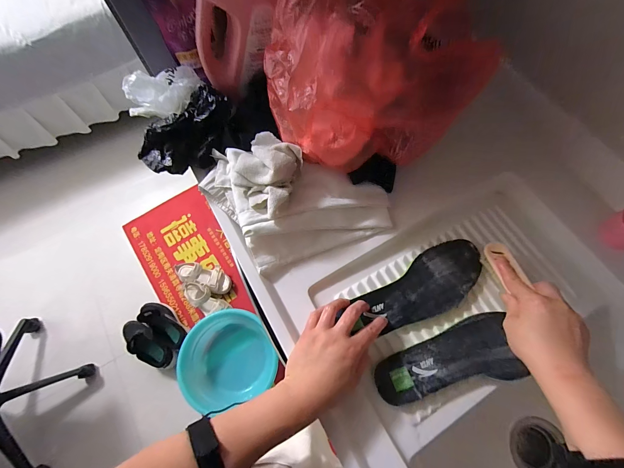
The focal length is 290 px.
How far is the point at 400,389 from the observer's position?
1.246 ft

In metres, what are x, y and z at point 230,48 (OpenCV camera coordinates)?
(-0.129, -0.292, 0.450)

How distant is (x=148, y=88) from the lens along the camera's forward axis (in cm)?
47.0

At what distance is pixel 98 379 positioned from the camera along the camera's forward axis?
116.3cm

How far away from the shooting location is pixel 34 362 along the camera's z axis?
1208 mm

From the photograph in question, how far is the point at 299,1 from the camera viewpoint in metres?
0.30

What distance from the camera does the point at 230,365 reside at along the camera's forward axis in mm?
1227

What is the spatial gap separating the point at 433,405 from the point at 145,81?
2.131 feet

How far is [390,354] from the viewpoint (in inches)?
15.66

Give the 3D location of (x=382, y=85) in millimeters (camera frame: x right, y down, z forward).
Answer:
(90, -191, 367)

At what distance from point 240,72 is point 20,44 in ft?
5.04

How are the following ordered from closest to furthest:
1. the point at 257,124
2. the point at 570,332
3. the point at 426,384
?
the point at 570,332 < the point at 426,384 < the point at 257,124

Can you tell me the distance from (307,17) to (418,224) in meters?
0.34

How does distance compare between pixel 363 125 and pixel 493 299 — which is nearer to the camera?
pixel 363 125

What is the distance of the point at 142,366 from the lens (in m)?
1.22

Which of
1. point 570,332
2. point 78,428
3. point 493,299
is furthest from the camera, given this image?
point 78,428

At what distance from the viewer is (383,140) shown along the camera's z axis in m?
0.39

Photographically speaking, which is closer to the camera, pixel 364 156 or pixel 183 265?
pixel 364 156

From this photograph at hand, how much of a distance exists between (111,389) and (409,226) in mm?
1372

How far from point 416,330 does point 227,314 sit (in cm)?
94.9

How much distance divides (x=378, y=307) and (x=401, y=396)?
11.7 cm

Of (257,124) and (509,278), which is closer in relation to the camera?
(509,278)

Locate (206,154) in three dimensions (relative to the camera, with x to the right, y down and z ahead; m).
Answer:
(-0.173, -0.131, 0.469)
